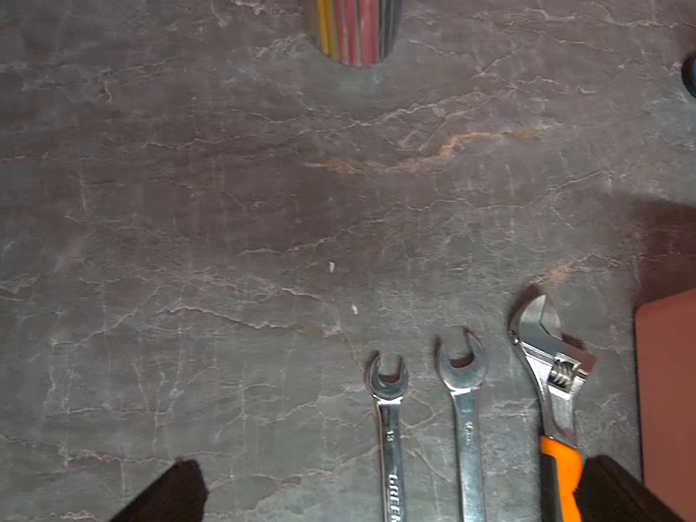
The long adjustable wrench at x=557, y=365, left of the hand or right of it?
Going by the photo, right.

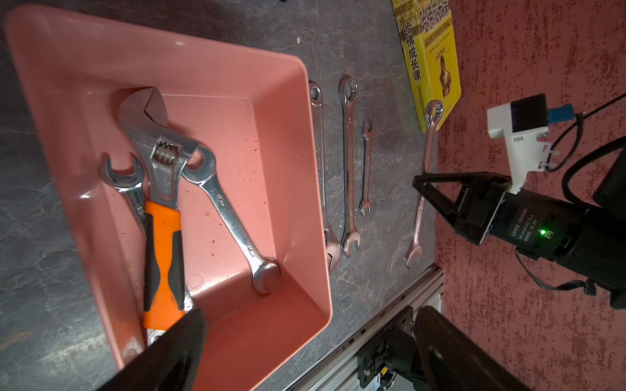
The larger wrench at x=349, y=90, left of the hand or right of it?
Going by the photo, right.

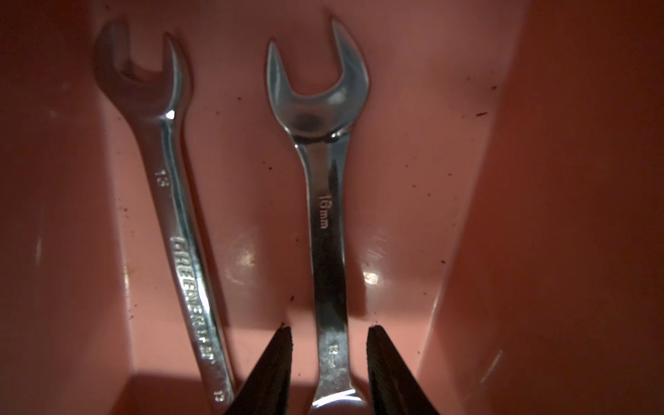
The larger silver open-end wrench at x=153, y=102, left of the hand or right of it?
Going by the photo, left.

